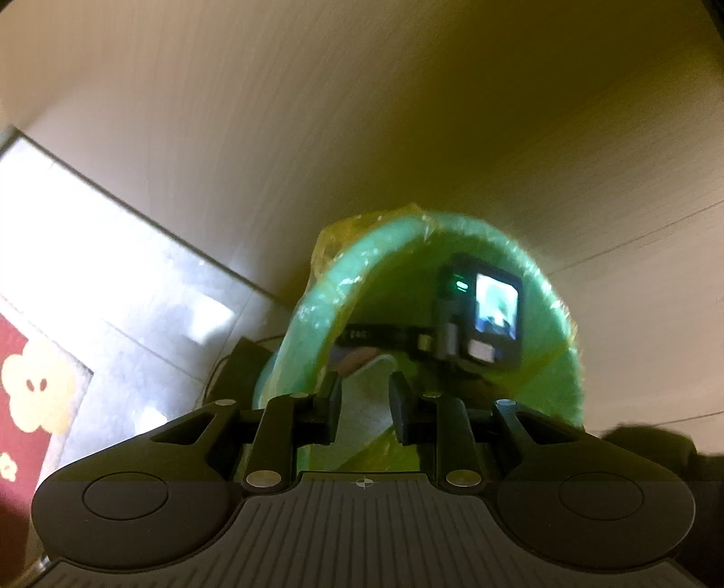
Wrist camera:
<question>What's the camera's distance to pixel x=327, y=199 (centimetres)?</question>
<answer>31.0 centimetres</answer>
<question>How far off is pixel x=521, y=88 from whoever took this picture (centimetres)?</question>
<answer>16.4 centimetres</answer>
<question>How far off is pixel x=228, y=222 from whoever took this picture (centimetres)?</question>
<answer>38.5 centimetres</answer>
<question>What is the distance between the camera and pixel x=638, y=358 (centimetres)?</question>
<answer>35.0 centimetres</answer>
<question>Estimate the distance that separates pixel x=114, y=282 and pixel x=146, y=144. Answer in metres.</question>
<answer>0.261 metres</answer>
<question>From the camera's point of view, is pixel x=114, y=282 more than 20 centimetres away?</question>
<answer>Yes</answer>
